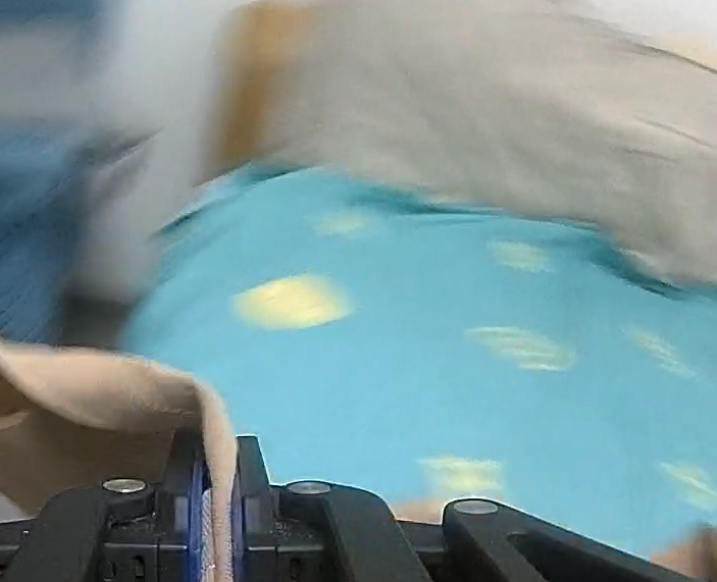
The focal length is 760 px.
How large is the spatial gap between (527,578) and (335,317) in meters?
0.447

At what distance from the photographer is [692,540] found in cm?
36.9

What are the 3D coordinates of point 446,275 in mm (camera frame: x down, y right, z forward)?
(-13, 75, 643)

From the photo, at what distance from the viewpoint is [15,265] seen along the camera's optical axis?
0.678 m

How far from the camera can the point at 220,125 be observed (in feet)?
2.809

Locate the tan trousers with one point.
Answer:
(46, 407)

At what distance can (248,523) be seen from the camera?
4.21 inches

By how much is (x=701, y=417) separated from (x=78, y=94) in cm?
69.4

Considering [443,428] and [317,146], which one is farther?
[317,146]

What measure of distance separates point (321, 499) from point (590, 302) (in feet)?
2.045

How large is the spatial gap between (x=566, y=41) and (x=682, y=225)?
0.261 meters

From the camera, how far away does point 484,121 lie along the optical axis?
0.806 meters

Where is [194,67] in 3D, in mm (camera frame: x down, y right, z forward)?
(-301, -215, 971)

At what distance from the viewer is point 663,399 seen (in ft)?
1.844

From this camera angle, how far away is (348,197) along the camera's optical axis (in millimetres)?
740

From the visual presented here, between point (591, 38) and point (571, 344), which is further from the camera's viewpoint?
point (591, 38)

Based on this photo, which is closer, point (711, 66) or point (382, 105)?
point (382, 105)

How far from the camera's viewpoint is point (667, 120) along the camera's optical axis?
857 mm
